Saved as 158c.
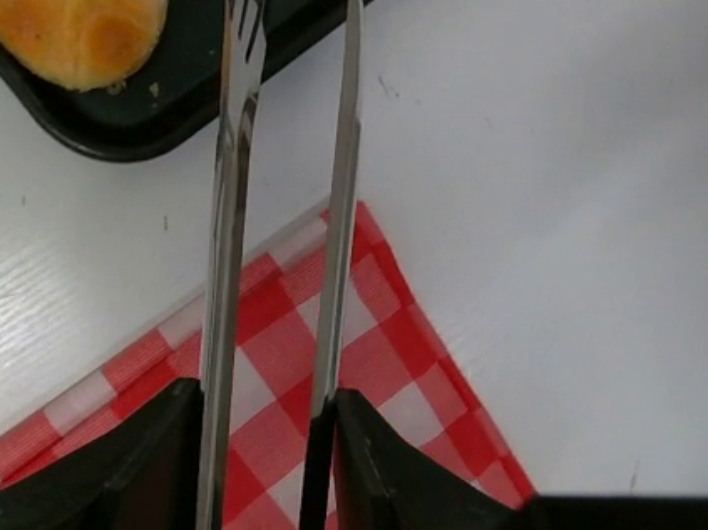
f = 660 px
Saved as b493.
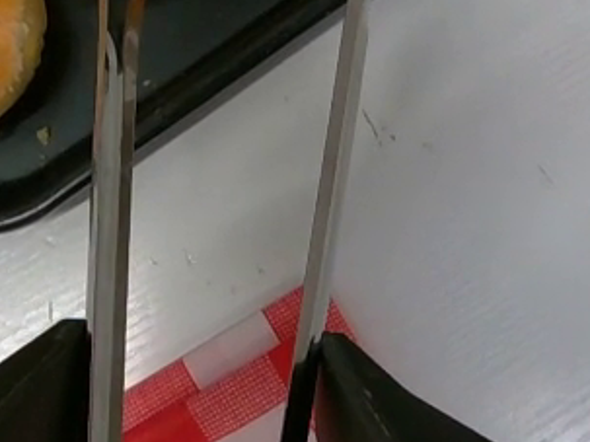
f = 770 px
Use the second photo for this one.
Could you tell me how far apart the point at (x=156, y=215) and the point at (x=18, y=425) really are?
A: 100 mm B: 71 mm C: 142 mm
C: 142 mm
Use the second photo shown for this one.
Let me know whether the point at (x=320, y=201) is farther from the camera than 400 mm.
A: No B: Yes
A: No
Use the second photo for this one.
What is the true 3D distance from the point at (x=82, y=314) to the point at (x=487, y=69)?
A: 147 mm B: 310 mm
A: 147 mm
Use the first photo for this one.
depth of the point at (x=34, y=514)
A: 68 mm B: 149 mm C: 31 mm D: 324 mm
A: 68 mm
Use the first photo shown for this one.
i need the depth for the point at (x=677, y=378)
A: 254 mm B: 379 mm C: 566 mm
B: 379 mm
